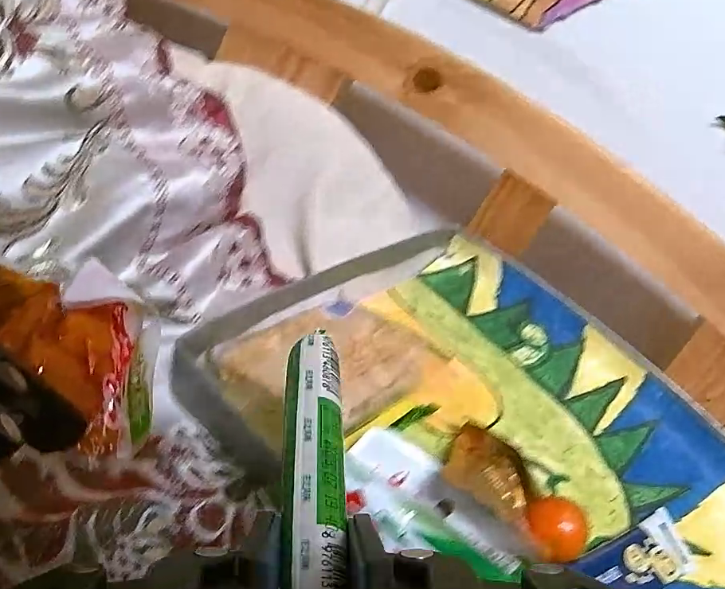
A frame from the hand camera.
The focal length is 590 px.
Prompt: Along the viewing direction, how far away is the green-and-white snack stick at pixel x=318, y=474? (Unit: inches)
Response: Close to 5.5 inches.

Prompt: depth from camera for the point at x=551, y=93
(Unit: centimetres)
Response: The point at x=551, y=93 sits about 46.5 centimetres away.

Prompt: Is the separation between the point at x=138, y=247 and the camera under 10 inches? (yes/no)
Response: No

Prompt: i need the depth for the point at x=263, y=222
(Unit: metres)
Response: Estimated at 0.415 metres.

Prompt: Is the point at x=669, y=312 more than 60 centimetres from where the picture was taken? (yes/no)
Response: No

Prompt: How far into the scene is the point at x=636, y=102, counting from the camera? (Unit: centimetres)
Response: I'd say 44.3 centimetres.

